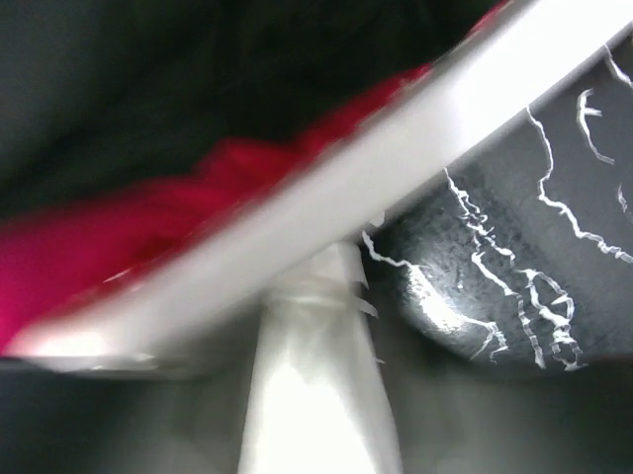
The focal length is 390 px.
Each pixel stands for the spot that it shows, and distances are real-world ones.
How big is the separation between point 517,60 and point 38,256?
0.091 m

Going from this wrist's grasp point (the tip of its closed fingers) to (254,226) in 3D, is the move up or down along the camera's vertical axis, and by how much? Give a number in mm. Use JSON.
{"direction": "up", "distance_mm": 22}

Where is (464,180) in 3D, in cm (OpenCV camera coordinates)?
(5.5, -2.3, 14.7)

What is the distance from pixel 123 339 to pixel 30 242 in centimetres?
2.5

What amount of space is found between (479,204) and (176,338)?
119mm

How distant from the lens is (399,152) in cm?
6.6

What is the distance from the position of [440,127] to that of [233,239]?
41mm

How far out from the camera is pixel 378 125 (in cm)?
6.7

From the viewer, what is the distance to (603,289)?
0.485 ft

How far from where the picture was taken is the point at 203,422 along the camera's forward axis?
0.079 metres

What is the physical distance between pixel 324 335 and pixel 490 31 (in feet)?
0.372

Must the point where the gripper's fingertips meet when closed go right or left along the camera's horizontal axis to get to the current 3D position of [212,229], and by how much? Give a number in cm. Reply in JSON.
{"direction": "left", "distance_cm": 2.0}

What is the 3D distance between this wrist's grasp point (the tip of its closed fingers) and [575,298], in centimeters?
10.1

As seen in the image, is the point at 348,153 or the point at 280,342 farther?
the point at 280,342

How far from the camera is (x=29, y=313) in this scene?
0.072 m

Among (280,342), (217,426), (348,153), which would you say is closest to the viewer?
(348,153)

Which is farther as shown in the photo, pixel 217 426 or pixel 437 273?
pixel 437 273

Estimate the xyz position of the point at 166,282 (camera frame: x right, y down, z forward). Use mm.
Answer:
(-30, 8, 74)

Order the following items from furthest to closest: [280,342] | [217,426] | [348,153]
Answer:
[280,342] → [217,426] → [348,153]

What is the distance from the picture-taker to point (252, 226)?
0.072 metres

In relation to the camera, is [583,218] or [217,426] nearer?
[217,426]

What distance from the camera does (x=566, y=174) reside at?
0.468 ft

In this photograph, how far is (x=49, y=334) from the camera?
0.243 ft

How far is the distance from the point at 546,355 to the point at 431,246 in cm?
6.4

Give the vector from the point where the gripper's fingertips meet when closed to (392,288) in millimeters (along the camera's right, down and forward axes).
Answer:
(31, 0, 7)

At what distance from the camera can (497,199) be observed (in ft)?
0.481

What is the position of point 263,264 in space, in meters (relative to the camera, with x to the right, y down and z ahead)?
(-0.011, 0.004, 0.073)
